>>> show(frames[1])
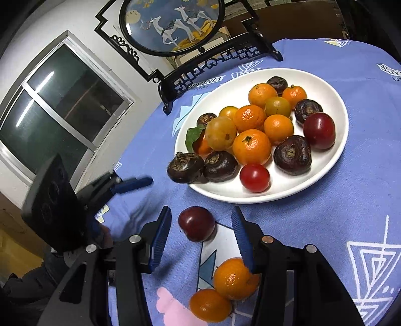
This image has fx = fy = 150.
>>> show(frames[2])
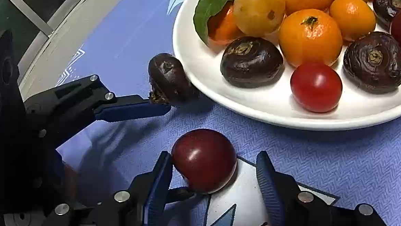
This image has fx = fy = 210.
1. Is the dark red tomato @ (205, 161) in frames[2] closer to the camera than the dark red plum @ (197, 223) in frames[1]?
Yes
